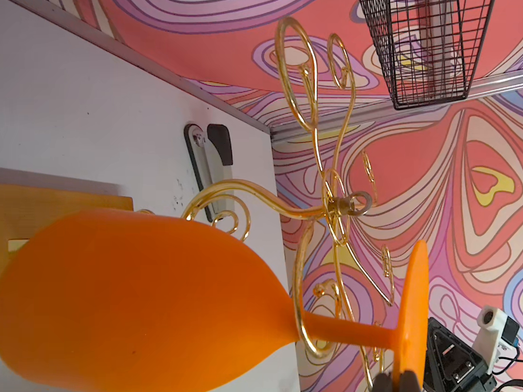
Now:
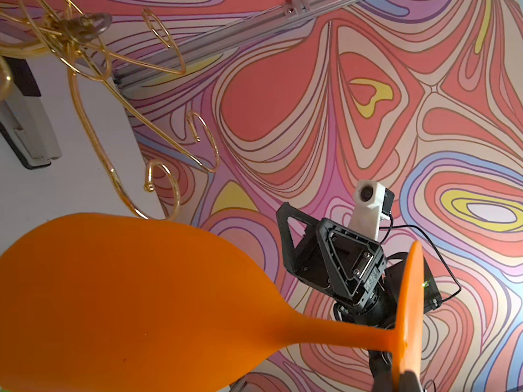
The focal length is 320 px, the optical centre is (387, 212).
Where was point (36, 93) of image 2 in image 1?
[230, 163]
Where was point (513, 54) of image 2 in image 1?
out of view
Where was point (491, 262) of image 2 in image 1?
out of view
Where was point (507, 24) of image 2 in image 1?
out of view
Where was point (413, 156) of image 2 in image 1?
out of view
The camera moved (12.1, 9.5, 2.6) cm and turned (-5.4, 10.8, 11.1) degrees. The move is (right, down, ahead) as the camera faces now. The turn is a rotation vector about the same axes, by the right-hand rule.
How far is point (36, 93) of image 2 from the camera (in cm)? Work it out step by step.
Match in image 1: (230, 163)
Lens distortion: small, but non-square pixels can throw off triangulation
Estimated depth ~ 46.0 cm
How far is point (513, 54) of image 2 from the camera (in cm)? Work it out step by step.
Match in image 1: out of view, so can't triangulate
Estimated depth ~ 76.5 cm
